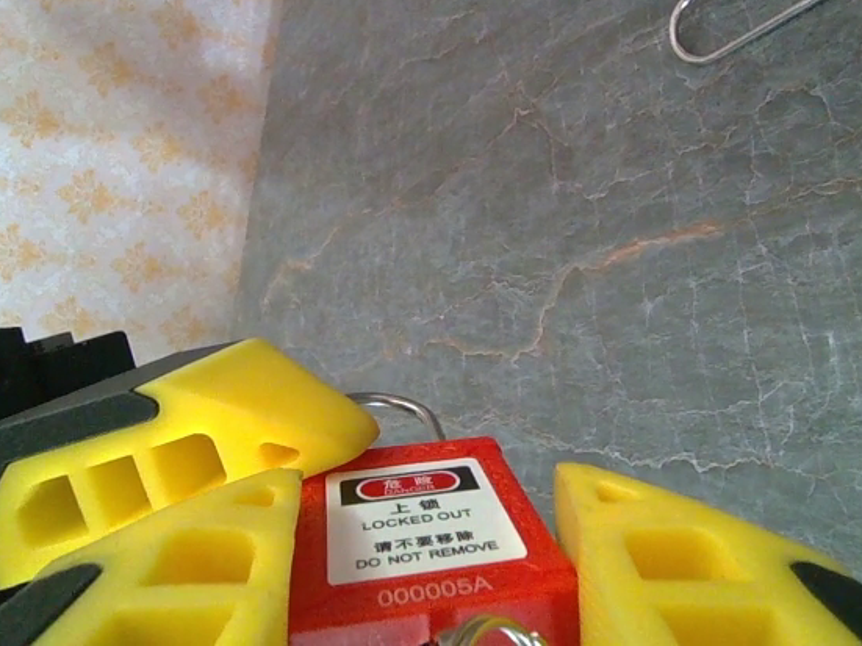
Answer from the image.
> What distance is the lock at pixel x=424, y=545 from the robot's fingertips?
roughly 1.2 centimetres
